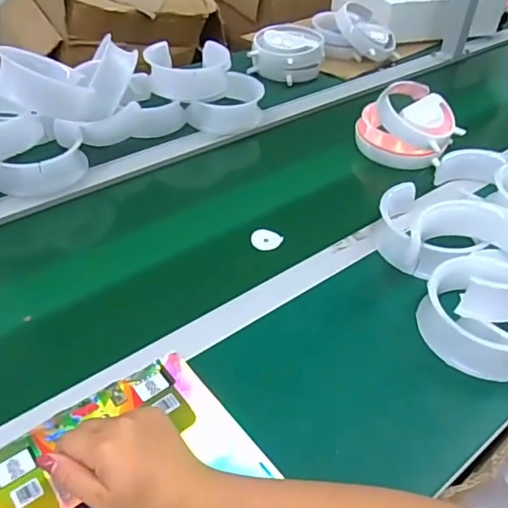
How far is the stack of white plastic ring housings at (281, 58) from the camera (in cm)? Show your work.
Edge pixels: (247, 54), (324, 54)
True span ≈ 16.2 cm
Span in the image = 324 - 247 = 77 px
Focal length ≈ 520 px
Depth = focal length · true span / span in the image = 520 · 16.2 / 77 = 109.4 cm
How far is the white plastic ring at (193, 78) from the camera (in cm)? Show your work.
Edge pixels: (144, 59), (231, 60)
True span ≈ 15.9 cm
Span in the image = √((231 - 144)² + (60 - 59)²) = 87 px
Depth = focal length · true span / span in the image = 520 · 15.9 / 87 = 95.0 cm
